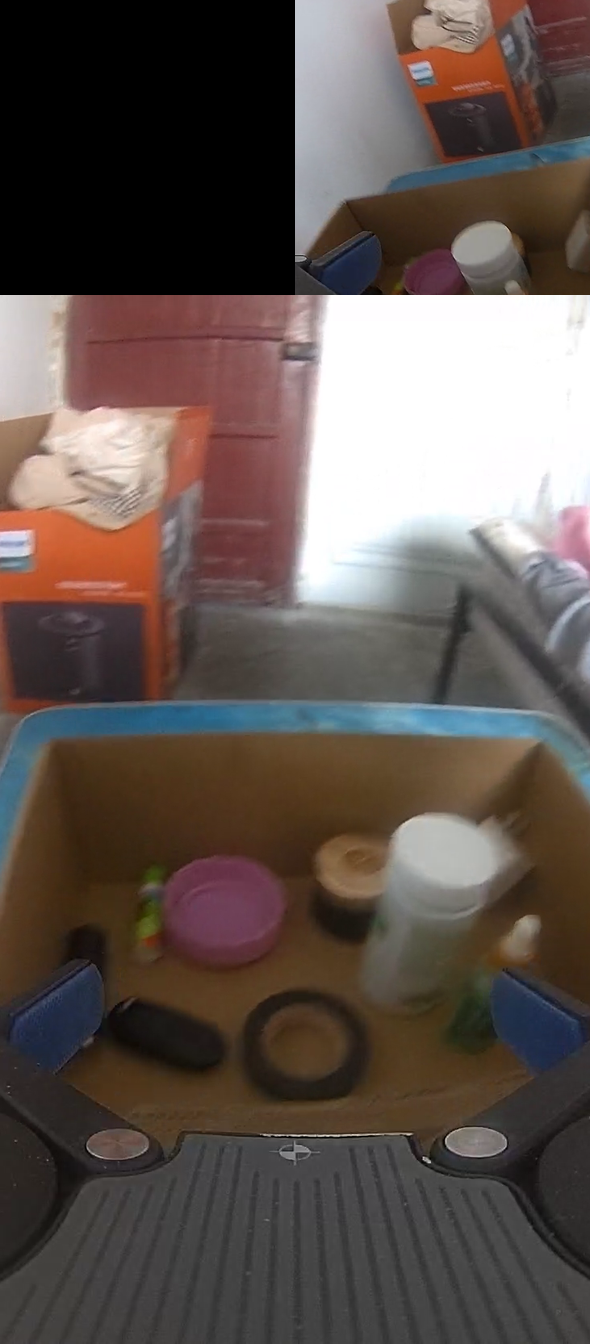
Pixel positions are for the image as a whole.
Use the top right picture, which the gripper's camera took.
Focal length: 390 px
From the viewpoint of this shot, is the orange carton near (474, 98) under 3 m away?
yes

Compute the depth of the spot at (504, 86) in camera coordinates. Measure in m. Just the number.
1.37

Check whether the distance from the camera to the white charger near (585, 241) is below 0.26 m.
no

